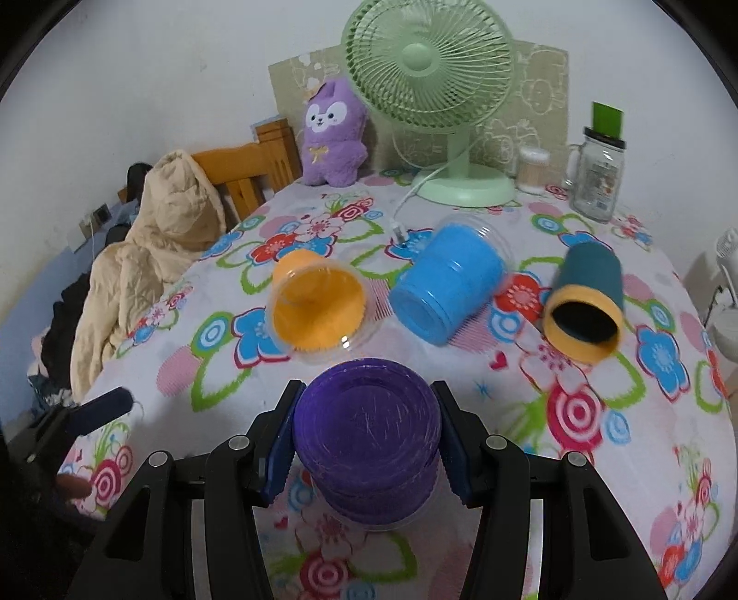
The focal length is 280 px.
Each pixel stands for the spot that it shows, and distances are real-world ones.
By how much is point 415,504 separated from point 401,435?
0.184 ft

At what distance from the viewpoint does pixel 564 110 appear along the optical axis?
0.308m

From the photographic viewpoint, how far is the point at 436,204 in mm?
382

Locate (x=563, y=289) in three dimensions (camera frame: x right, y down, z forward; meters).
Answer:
(0.137, -0.018, 0.163)

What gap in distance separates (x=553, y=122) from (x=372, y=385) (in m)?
0.551

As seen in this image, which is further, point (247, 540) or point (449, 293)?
point (449, 293)

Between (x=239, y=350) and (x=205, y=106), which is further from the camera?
(x=205, y=106)

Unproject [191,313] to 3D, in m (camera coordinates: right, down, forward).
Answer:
(-0.203, -0.003, 0.284)

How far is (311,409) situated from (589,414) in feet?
0.600

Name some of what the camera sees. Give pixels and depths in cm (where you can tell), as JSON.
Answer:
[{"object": "purple plush toy", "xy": [335, 134], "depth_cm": 42.1}, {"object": "glass jar", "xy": [595, 171]}, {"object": "orange cup", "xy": [318, 307], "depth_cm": 23.3}, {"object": "beige jacket", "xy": [152, 249], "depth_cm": 54.3}, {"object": "green fan", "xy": [434, 93], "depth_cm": 24.3}, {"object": "cotton swab tub", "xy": [533, 169], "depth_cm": 36.2}]

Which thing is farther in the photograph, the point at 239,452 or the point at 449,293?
the point at 449,293

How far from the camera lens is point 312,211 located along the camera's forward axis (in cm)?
41.8

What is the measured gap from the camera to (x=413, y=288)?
182 mm

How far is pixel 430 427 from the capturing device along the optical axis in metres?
0.089

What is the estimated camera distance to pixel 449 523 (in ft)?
0.393

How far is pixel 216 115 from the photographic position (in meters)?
0.521

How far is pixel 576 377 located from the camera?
16.4cm

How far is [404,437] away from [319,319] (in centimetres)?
15.8
